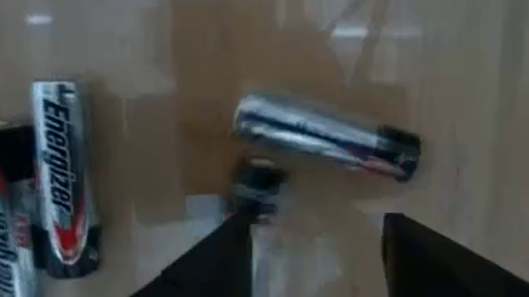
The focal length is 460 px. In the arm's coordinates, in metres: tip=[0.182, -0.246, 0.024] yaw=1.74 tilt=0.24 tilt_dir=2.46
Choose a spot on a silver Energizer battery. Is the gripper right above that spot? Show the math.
Silver Energizer battery: at (275, 119)
Going straight down, the gripper lands at: (289, 201)
Offset right in the image: about -0.006 m
Offset up in the image: about 0.025 m
Image right, in the arm's axes = (cos(yaw), sin(yaw)) = (cos(1.74), sin(1.74)) = (-0.168, 0.986)
Image up, in the arm's axes = (-sin(yaw), cos(yaw)) = (-0.986, -0.168)
Move = offset right * image right + offset up * image up = -0.006 * (-0.168, 0.986) + 0.025 * (-0.986, -0.168) = (-0.024, -0.010) m
Target = tip + move = (0.182, -0.246) + (-0.024, -0.010) = (0.158, -0.256) m
Distance to move = sqrt((-0.024)^2 + (-0.010)^2) = 0.026 m
Lined up (within 0.02 m)? 0.026 >= 0.02, so no
